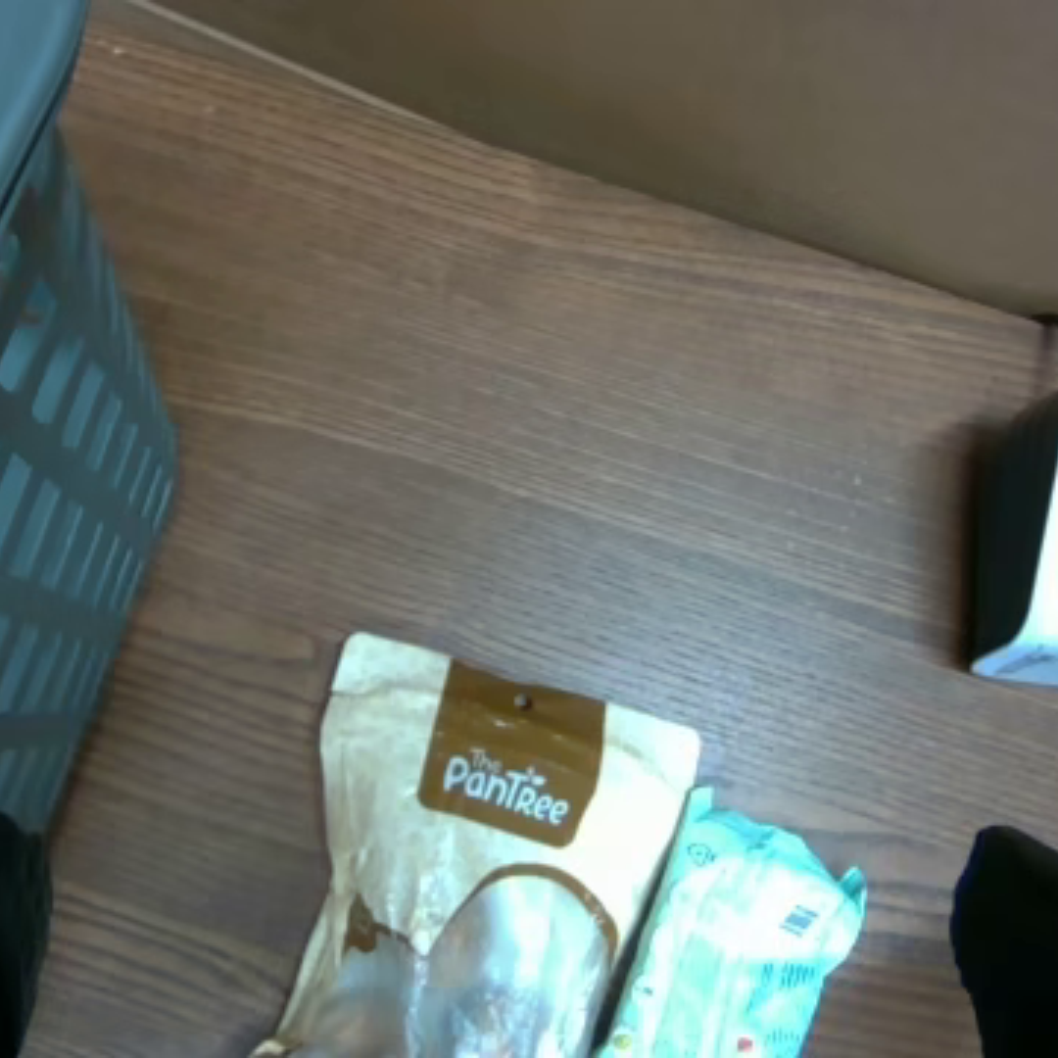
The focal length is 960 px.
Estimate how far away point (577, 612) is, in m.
0.42
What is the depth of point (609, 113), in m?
0.43
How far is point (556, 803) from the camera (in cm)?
37.4
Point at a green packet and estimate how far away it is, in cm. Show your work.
Pixel: (756, 921)
Edge pixels: (648, 920), (825, 984)
Span in pixels = √((825 - 648)² + (984 - 920)²) = 188 px
Physical span ≈ 7.6 cm
Distance from the camera = focal length · physical span / span in pixels = 960 · 7.6 / 188 = 38.8 cm
